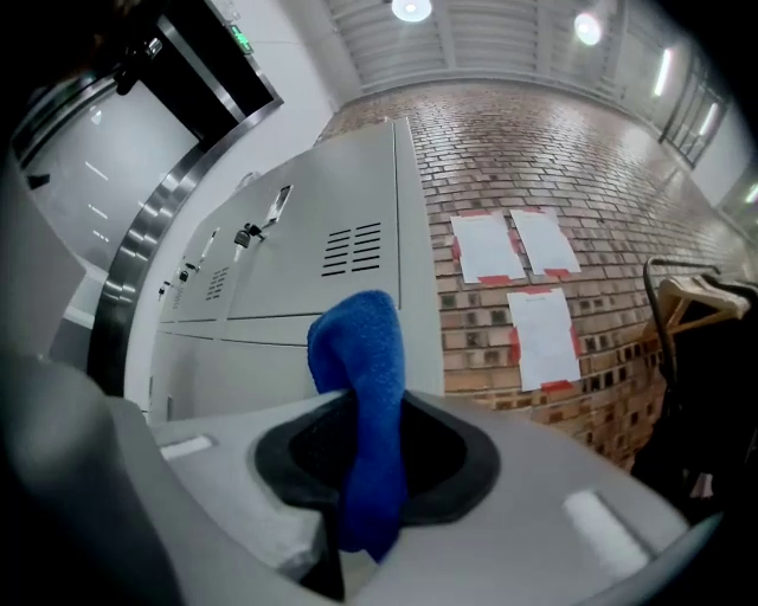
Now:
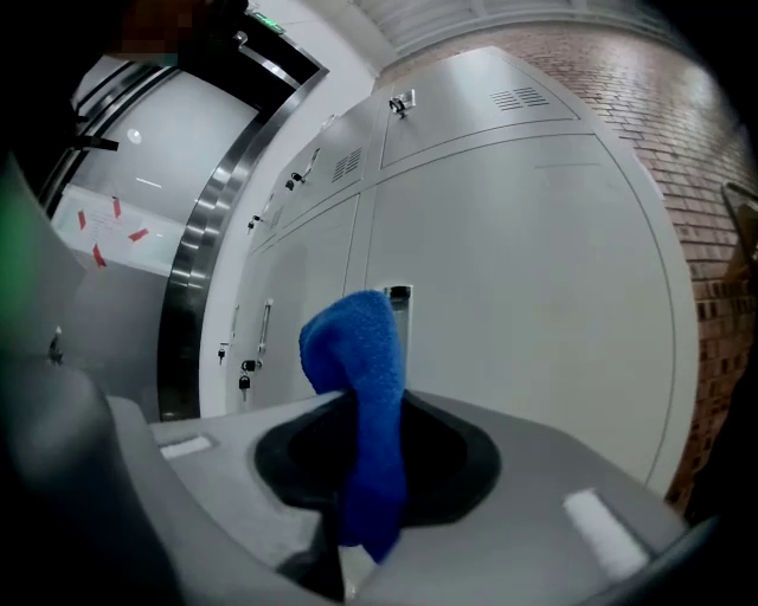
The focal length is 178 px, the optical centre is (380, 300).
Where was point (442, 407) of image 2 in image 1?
on the gripper
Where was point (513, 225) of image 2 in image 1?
hidden
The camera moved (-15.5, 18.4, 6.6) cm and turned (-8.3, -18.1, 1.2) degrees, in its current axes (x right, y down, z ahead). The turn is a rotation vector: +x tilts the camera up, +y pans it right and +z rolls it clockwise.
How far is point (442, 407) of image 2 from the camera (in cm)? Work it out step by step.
In image 1: it moves with the camera, so can't triangulate
Estimated depth ≈ 7.6 cm
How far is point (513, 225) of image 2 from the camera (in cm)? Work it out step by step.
In image 1: hidden, so can't triangulate
Estimated depth ≈ 11.8 cm
